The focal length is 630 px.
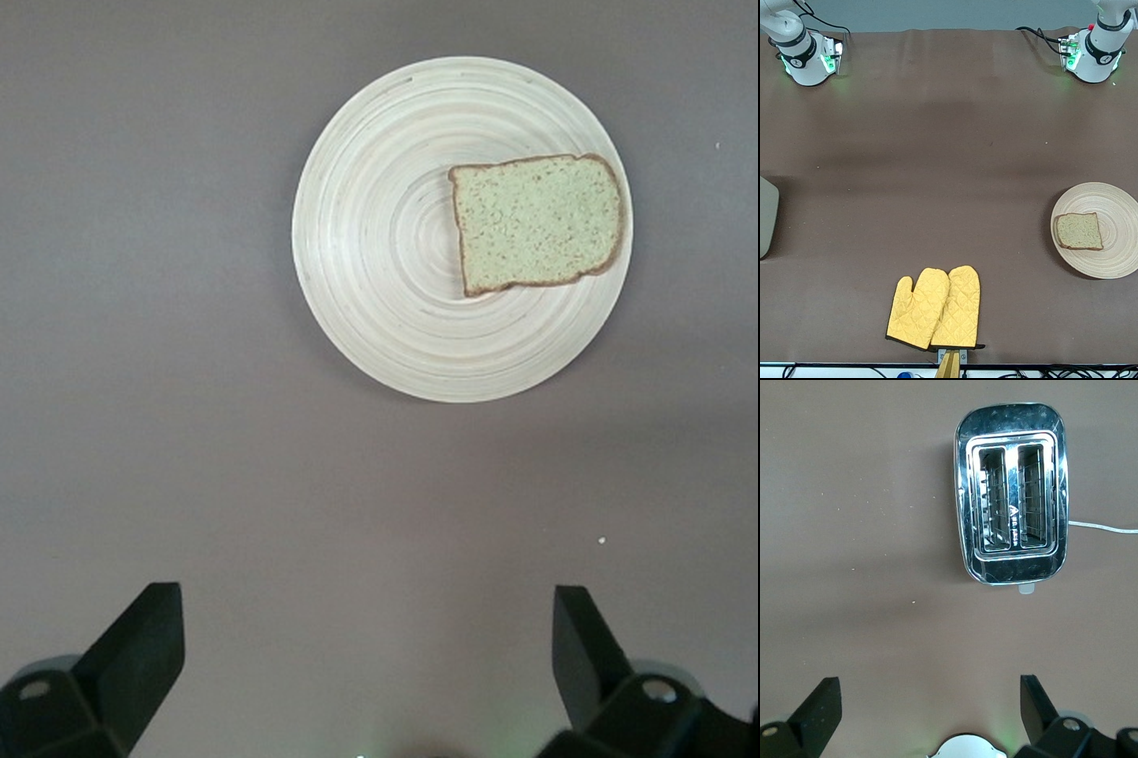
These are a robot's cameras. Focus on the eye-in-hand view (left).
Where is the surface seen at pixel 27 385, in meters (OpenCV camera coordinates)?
(-0.358, 0.007, 0.656)

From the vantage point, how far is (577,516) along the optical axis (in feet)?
2.07

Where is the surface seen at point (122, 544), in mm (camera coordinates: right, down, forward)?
(-272, 176, 676)

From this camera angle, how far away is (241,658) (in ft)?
2.25

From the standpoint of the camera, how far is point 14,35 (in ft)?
1.98

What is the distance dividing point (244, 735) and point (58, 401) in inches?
16.43

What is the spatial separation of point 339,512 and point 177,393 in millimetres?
203

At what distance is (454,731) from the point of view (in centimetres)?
67.8

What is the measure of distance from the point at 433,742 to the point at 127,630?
663 mm

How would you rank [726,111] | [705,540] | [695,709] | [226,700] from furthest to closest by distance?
[226,700]
[705,540]
[726,111]
[695,709]

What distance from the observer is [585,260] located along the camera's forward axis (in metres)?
0.55

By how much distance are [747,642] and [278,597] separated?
1.627 ft

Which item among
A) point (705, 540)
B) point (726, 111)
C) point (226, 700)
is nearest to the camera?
point (726, 111)

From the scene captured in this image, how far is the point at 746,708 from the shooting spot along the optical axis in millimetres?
646

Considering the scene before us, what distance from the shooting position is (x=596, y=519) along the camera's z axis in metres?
0.63

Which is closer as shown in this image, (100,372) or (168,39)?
(168,39)

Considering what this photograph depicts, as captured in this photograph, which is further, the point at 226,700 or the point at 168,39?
the point at 226,700

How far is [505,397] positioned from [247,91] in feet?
1.25

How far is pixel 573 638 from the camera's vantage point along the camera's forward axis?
0.13m

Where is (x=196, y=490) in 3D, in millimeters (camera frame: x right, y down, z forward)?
(-188, 116, 659)

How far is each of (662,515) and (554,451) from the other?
0.13 meters

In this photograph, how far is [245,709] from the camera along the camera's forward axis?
0.69 metres

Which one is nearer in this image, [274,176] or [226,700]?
[274,176]
